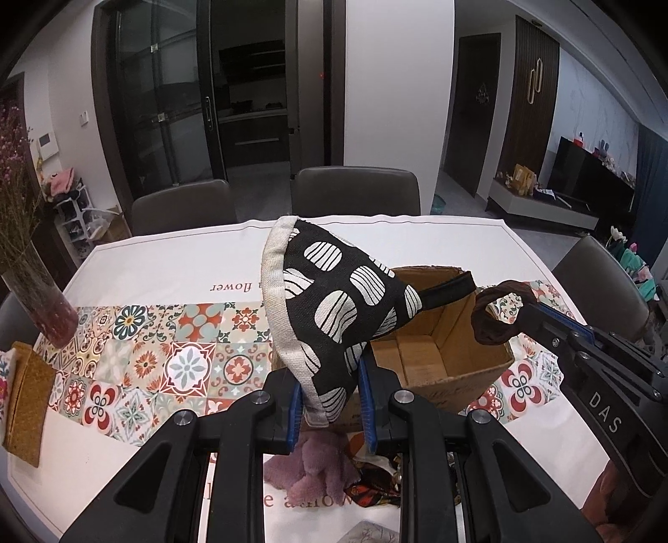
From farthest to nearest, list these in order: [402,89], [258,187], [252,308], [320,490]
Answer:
[258,187] → [402,89] → [252,308] → [320,490]

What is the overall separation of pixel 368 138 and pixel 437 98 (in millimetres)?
483

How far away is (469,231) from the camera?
667 millimetres

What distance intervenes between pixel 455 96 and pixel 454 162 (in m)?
1.03

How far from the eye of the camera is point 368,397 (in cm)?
8.2

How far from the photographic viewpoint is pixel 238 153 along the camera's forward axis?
9.739 ft

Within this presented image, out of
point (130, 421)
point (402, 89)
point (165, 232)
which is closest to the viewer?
point (130, 421)

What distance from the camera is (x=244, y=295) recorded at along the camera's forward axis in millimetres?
483

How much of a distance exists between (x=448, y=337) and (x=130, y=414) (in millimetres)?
527

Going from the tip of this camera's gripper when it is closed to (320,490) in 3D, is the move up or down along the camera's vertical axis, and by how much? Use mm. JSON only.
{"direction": "down", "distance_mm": 197}

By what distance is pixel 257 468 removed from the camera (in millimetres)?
54

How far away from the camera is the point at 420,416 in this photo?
0.222ft

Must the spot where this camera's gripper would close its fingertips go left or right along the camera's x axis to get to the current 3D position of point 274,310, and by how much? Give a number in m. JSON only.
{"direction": "left", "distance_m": 0.021}

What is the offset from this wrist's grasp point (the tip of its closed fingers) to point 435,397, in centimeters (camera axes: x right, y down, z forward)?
(10.3, 7.7, 9.1)

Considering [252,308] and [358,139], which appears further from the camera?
[358,139]

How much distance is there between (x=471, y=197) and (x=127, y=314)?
10.699 ft

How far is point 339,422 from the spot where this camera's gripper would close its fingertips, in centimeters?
16.3

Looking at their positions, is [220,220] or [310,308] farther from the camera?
[220,220]

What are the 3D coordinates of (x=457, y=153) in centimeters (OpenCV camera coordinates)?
(171.6, -177.9, 286.4)

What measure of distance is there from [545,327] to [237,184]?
3.07m

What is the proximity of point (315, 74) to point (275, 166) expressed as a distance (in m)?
2.14

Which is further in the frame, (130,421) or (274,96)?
(274,96)

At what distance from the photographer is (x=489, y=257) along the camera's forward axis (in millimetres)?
580

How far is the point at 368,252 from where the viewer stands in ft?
1.91

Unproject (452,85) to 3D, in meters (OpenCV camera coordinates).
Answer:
(1.697, -2.781, 2.473)

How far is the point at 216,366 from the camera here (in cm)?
37.0

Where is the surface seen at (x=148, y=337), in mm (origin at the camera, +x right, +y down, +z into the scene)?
(-355, 102, 399)
